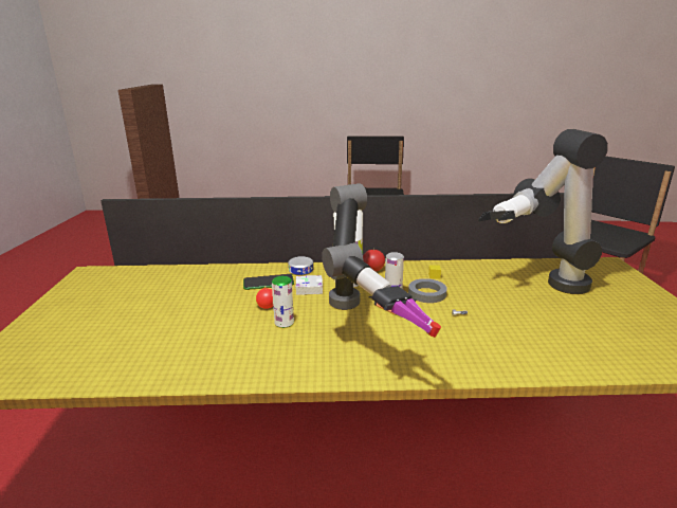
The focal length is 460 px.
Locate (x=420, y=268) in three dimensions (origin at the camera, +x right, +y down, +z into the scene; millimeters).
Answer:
(283, 49, 1600)

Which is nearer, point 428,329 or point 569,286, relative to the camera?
point 428,329

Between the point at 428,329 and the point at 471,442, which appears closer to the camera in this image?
the point at 428,329

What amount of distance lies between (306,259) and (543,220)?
1.024 meters

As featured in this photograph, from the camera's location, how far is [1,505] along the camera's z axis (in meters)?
1.579

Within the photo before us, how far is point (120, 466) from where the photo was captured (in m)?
1.726

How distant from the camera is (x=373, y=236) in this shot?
1.924m

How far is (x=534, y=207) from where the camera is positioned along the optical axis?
137.8 cm

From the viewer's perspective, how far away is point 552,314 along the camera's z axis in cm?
130.8

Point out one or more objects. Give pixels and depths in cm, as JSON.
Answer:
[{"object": "box", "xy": [309, 285], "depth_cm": 142.5}, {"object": "can", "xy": [282, 302], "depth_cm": 122.0}]

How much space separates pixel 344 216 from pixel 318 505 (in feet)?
3.392

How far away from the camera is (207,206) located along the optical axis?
185.5 centimetres

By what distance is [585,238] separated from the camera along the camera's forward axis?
1369mm

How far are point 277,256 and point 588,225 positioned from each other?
1154 mm

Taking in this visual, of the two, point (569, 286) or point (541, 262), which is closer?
point (569, 286)

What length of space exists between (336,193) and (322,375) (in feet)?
1.494

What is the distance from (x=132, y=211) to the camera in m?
1.854

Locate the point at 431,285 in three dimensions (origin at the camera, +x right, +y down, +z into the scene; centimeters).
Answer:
(29.0, 9.8, 145.4)
